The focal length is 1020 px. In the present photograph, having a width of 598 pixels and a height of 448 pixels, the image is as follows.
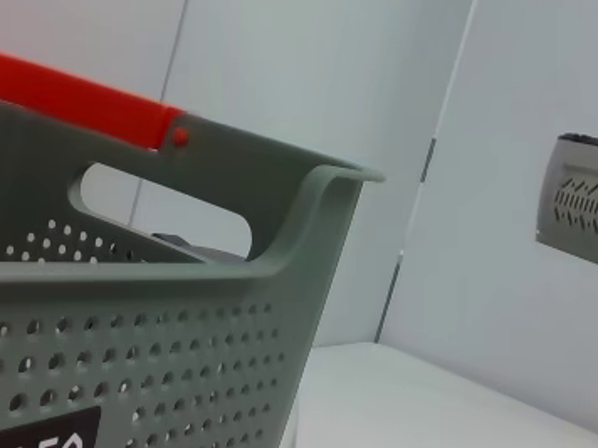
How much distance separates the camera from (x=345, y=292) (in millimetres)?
931

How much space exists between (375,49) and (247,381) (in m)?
0.53

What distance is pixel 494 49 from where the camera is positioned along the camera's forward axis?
0.95 m

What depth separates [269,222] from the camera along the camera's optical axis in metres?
0.44

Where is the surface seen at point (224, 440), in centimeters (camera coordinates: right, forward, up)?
(-2.6, 36.2, -7.6)

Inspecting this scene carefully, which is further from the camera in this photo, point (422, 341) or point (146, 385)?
point (422, 341)

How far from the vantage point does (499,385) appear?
94.8 centimetres

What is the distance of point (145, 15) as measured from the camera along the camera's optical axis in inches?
24.51

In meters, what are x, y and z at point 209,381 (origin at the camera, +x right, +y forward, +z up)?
(-0.030, 0.341, -0.053)

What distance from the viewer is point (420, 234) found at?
3.241ft

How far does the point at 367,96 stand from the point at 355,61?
4.1 centimetres

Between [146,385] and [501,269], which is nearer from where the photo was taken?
[146,385]

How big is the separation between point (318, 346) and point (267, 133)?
0.25 metres

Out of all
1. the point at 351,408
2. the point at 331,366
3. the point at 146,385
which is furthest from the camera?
the point at 331,366

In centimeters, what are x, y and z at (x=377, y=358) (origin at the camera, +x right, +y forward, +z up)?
(7.2, 94.4, -12.4)

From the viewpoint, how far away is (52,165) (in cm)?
51.5

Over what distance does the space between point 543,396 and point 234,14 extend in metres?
0.46

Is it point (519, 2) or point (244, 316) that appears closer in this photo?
point (244, 316)

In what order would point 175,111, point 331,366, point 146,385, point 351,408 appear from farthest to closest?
point 331,366 > point 351,408 > point 175,111 > point 146,385

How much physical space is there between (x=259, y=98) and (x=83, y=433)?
475 millimetres

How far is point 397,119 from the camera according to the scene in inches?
35.89

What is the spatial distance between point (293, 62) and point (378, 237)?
0.806 feet

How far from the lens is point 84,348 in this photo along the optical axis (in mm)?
281
